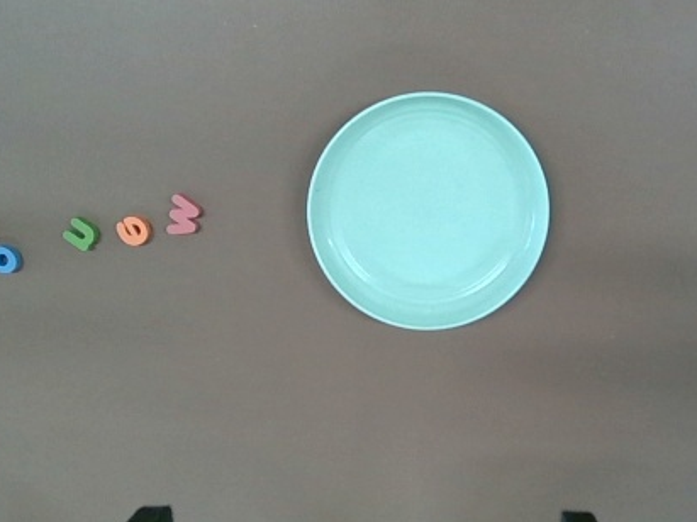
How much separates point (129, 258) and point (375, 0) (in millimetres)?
307

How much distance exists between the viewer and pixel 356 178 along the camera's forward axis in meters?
0.56

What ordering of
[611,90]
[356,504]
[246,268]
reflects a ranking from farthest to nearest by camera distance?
[356,504] > [246,268] > [611,90]

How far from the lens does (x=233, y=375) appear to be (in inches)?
24.65

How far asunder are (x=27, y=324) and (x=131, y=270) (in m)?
0.12

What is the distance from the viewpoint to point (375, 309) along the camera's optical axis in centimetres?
57.2

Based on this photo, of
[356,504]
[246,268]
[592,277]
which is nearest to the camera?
[592,277]

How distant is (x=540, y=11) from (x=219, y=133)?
27.8 centimetres

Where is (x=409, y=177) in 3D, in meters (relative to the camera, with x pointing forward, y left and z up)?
(0.553, -0.052, 0.070)

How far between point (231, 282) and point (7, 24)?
10.70 inches

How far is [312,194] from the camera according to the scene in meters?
0.54

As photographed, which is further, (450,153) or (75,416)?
(75,416)

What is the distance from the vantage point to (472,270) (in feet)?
1.86

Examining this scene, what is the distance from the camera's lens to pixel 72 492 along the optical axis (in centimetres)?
68.3

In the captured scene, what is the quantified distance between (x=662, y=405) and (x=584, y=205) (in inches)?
8.23

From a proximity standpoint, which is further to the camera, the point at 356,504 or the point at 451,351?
the point at 356,504

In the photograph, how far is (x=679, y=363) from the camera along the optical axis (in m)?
0.57

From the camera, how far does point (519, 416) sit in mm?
603

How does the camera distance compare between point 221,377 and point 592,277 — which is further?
point 221,377

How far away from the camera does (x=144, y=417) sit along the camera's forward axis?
0.65 meters

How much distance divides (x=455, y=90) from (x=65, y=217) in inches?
13.99

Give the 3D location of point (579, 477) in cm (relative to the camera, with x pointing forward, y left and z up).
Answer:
(61.3, -22.5, -21.1)

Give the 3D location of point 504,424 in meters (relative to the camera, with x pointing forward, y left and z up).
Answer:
(0.607, -0.148, -0.156)
